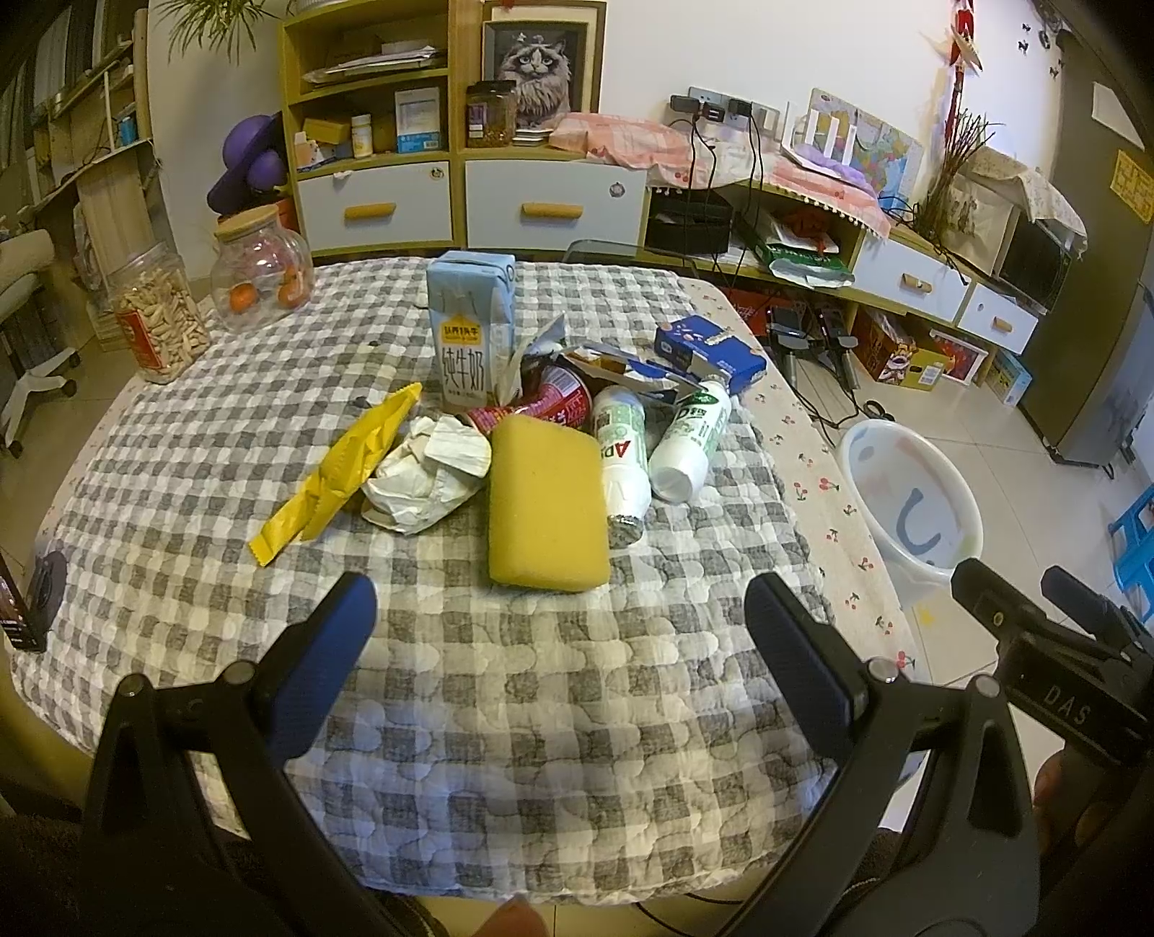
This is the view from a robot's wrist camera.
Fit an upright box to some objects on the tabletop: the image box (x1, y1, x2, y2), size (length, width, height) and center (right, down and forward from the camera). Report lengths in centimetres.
- yellow sponge: [489, 414, 609, 592]; [7.7, 5.9, 6.3]; [-1.5, 2.6, 22.8] cm
- yellow wrapper: [249, 383, 422, 567]; [13.6, 5.0, 5.1]; [-13.7, 1.3, 23.1] cm
- crumpled white paper: [362, 415, 491, 534]; [5.8, 5.3, 6.0]; [-8.1, 1.3, 23.2] cm

